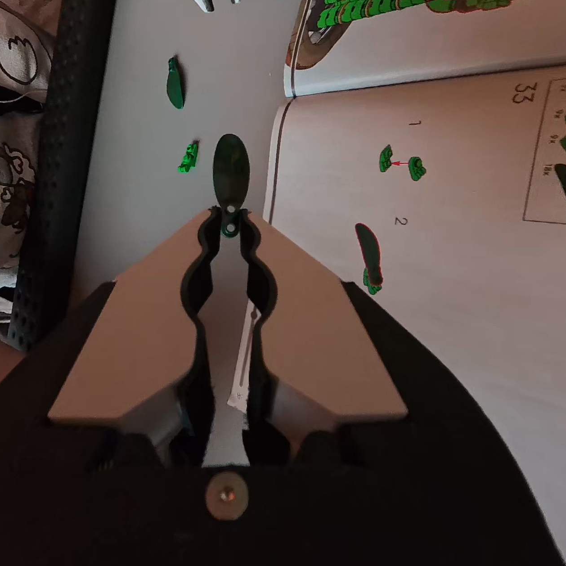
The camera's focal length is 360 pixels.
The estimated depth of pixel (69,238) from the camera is 0.341 m.
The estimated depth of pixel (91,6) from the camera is 0.313 m.
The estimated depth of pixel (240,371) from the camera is 0.231 m.
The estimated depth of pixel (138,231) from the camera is 0.292 m.
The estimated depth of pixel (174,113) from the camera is 0.272 m.
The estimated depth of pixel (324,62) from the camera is 0.195 m.
